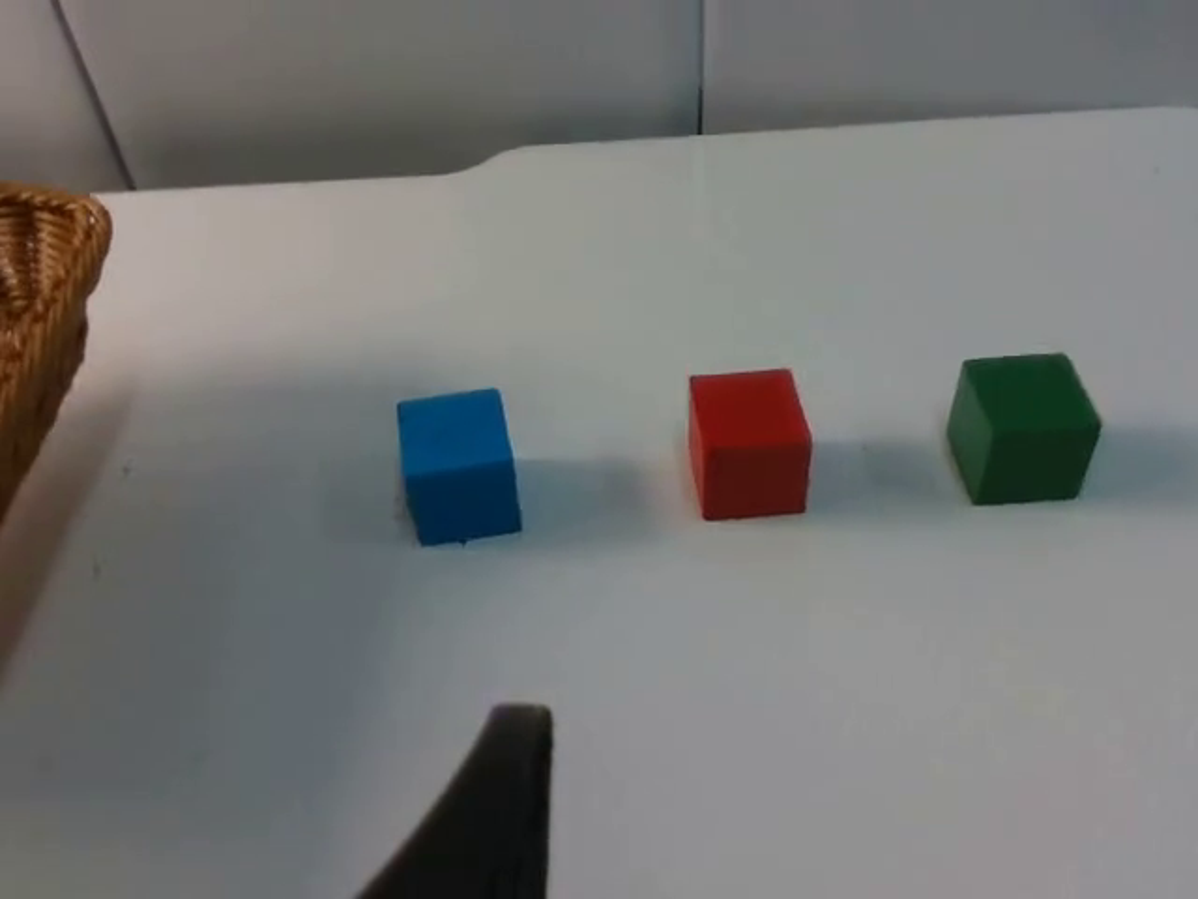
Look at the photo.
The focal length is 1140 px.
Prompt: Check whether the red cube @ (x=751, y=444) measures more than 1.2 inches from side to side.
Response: Yes

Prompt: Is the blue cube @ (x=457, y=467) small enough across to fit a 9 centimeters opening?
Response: Yes

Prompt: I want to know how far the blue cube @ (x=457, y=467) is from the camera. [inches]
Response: 20

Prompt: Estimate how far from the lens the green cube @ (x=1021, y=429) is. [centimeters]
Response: 50

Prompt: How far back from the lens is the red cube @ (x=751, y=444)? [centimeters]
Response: 51

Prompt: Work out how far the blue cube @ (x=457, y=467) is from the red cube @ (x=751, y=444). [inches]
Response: 5

